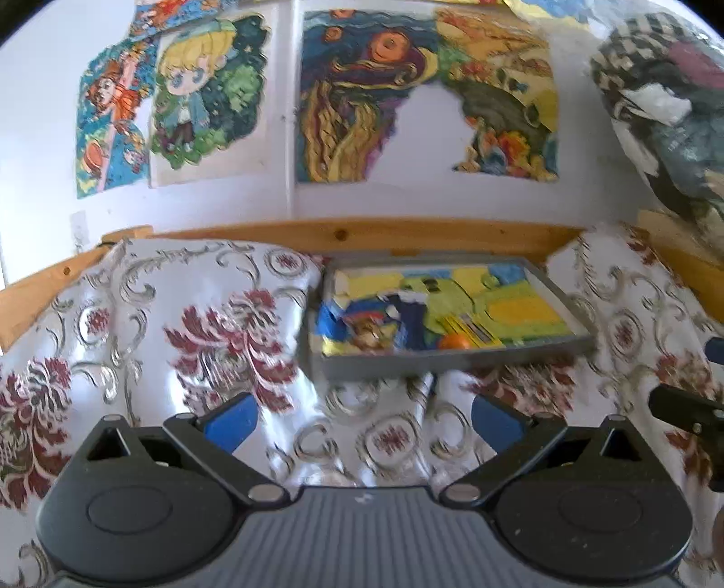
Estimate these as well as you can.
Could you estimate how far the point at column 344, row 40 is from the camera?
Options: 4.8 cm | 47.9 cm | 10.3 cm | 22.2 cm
47.9 cm

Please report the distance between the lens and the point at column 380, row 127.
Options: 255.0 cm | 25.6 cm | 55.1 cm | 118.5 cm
55.1 cm

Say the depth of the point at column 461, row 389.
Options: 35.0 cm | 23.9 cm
35.0 cm

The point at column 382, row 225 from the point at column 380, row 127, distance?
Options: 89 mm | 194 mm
194 mm

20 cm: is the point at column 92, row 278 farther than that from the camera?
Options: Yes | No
Yes

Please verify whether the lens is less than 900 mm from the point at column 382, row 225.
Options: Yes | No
Yes

